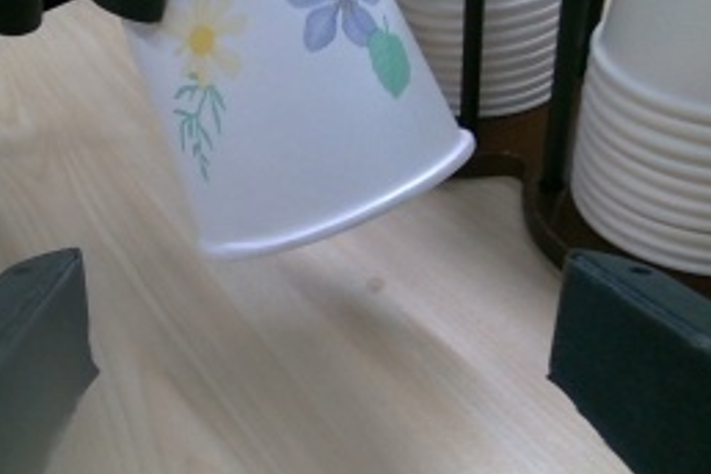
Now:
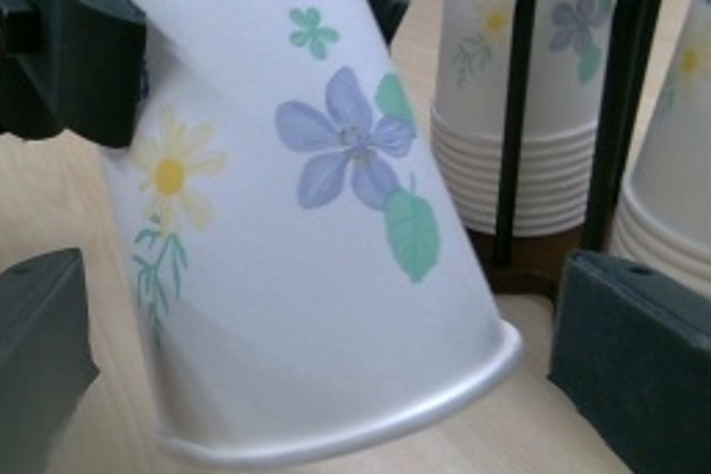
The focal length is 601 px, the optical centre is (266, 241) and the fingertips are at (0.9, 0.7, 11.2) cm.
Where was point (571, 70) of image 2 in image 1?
out of view
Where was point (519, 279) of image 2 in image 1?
[486, 160]
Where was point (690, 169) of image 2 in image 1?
[663, 13]
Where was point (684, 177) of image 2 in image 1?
[656, 24]
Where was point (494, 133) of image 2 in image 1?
[455, 2]
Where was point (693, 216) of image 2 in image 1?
[665, 67]
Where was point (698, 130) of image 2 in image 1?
out of view
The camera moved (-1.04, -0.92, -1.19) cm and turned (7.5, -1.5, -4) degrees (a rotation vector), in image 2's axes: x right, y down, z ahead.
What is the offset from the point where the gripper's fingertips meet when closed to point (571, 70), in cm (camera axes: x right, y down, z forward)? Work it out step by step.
Same point in image 1: out of view, so can't triangulate
Depth: about 21.2 cm
Right of the camera: about 10.9 cm
Down from the camera: about -6.1 cm
From the fingertips = (right, down, depth) - fingertips = (10.9, -6.1, 21.2) - (0.9, 0.7, 11.2) = (10.0, -6.8, 10.0) cm
Would the fingertips close on that exact spot? no
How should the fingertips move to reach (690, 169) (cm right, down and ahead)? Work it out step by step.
Same point in image 1: (663, 13)
Lens distortion: small
With the camera's turn undone = (663, 13) rotated by (-7.5, 1.5, 4) degrees = (683, 124)
Disparity in y = 124 - 169 = -45 px
Pixels from centre = 124 - 241 = -117 px
Depth = (focal length * move down - pixels from centre * move ahead) / disparity = (601 * (-0.92) - (-117) * (-1.19)) / (-45) = (-552.92 - 139.23) / (-45) = -692.15 / (-45) = 15.4 cm
Right of the camera = (x - centre x) * depth / focal length = (690 - 266) * 15.4 / 601 = 10.9 cm
Down from the camera = (y - centre y) * depth / focal length = (169 - 241) * 15.4 / 601 = -1.8 cm
From the fingertips = (right, down, depth) - fingertips = (10.9, -1.8, 15.4) - (0.9, 0.7, 11.2) = (10.0, -2.5, 4.2) cm
Would the fingertips close on that exact spot? no
